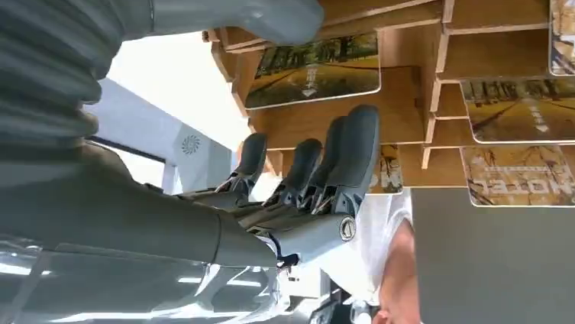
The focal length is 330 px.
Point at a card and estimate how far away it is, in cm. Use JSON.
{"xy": [518, 175], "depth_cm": 17.8}
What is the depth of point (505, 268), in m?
0.301
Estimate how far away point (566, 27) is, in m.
0.128
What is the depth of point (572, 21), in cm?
12.8
